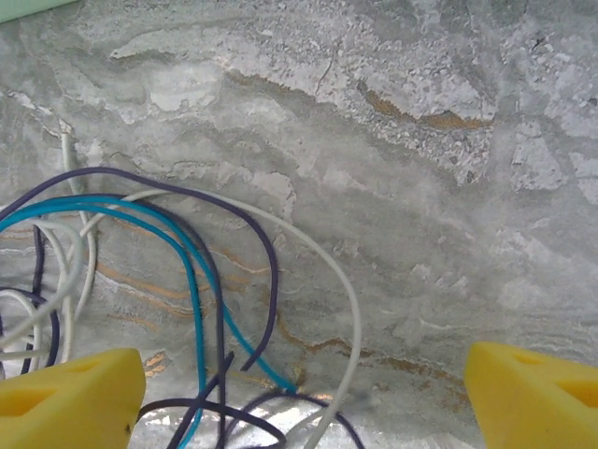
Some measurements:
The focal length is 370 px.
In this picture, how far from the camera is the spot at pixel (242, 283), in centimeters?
Depth: 11.2 centimeters.
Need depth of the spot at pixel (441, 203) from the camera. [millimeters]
106 millimeters or so.
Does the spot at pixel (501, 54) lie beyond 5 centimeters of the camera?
yes
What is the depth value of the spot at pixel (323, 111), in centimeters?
Maybe 11.0 centimeters.
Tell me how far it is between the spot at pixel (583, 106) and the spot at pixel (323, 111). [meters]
The distance is about 0.073 meters.
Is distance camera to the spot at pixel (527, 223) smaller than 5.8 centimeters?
no
